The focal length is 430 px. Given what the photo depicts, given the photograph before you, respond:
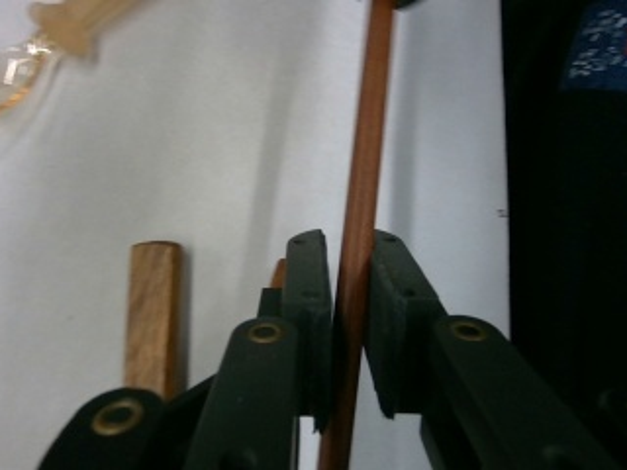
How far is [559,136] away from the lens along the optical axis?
0.583ft

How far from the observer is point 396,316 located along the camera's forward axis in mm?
75

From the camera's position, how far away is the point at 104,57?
165 mm

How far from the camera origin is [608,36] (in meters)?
0.188

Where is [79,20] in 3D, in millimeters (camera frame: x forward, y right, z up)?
(158, -89, 81)

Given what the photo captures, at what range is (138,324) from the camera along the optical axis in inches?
5.01

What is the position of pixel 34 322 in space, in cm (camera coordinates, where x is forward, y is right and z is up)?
(13.7, -9.2, -2.9)

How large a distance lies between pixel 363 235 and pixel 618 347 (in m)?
0.118

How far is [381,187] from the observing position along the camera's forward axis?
151 millimetres

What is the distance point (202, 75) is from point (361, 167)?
103 millimetres

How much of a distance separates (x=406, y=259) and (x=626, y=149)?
135 millimetres

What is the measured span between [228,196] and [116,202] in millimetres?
40

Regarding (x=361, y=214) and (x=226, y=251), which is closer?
(x=361, y=214)

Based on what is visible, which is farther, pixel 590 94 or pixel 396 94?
pixel 590 94

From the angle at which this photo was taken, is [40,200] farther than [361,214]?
Yes

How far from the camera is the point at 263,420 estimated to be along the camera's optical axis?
0.052 meters

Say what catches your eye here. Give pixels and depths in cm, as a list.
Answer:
- short wooden block [151,314]: 12.8 cm
- stick [359,214]: 9.0 cm

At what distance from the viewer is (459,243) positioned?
0.145 metres
